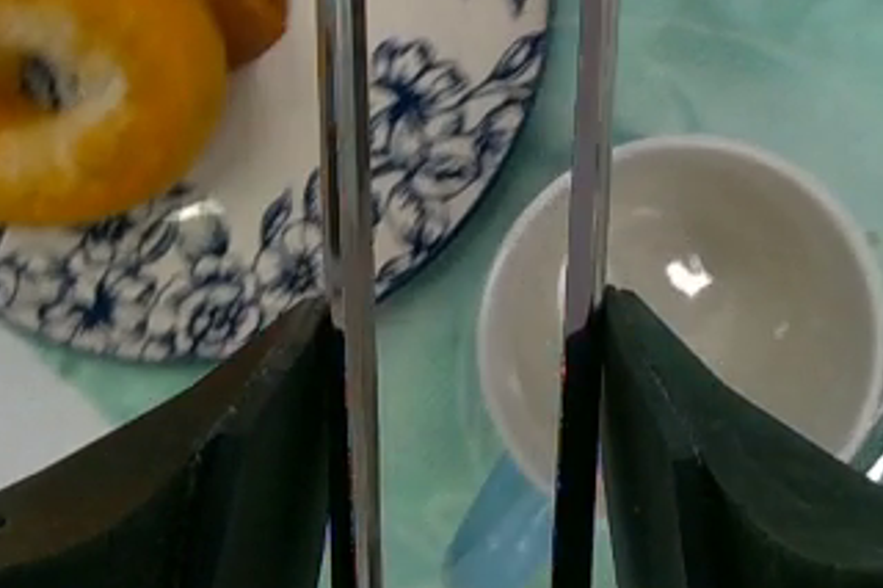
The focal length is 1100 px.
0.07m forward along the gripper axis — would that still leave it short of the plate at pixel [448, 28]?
Yes
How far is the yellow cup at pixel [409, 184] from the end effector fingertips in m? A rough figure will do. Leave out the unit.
Not found
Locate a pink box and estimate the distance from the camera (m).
Not in this picture
